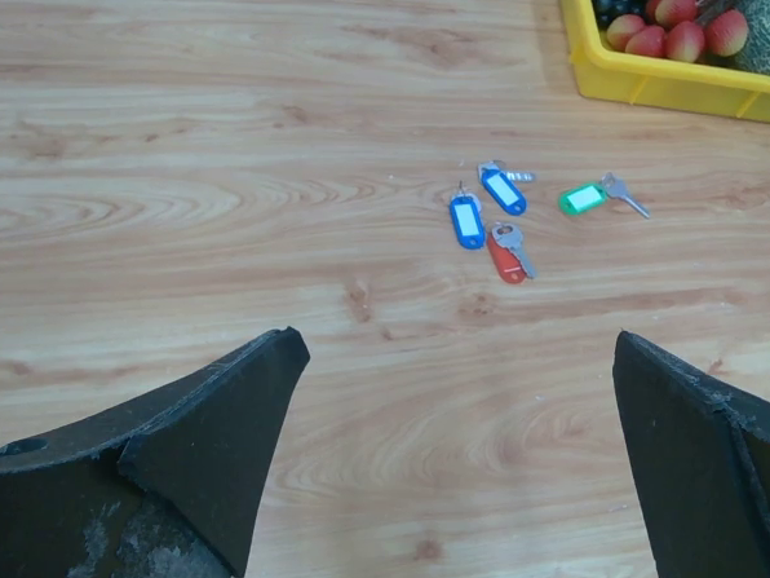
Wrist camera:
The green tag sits 36.9 centimeters from the gripper's fingertips.
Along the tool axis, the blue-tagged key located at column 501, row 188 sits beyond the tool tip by 27.5 centimeters.
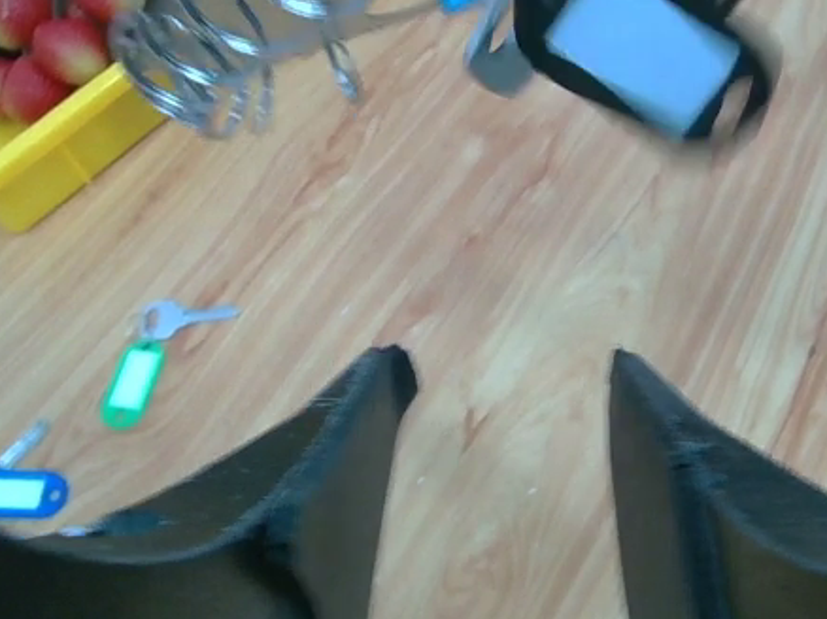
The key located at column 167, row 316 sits 34.2 centimeters from the gripper's fingertips.
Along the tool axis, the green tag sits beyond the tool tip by 13.7 centimeters.
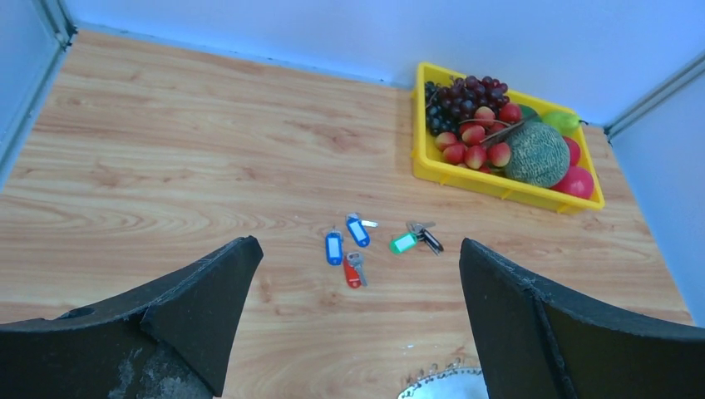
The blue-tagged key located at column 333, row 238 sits 38.1 centimeters from the gripper's fingertips.
